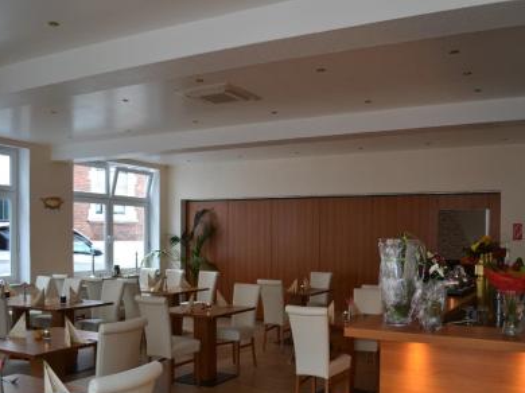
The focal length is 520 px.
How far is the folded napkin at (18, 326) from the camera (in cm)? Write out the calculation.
Edges: (25, 313), (12, 338)
Actual span ≈ 23.2 cm
Apparent span = √((25 − 12)² + (338 − 313)²) = 28 px
Distance from the camera = focal length × actual span / apparent span = 520 × 23.2 / 28 = 430.9 cm
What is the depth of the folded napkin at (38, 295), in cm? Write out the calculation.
Edges: (34, 287), (34, 307)
Actual span ≈ 24.9 cm
Apparent span = 307 − 287 = 20 px
Distance from the camera = focal length × actual span / apparent span = 520 × 24.9 / 20 = 647.4 cm
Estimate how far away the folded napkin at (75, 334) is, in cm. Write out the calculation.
Edges: (67, 319), (68, 344)
Actual span ≈ 20.4 cm
Apparent span = √((68 − 67)² + (344 − 319)²) = 25 px
Distance from the camera = focal length × actual span / apparent span = 520 × 20.4 / 25 = 424.3 cm
